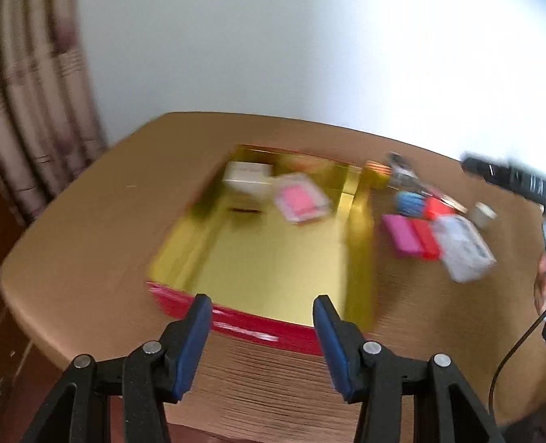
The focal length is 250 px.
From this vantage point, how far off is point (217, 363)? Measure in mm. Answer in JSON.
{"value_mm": 190}
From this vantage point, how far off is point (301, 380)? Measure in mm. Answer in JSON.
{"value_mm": 183}
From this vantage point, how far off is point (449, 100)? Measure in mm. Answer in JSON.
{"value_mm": 433}
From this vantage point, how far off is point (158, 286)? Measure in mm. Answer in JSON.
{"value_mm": 189}
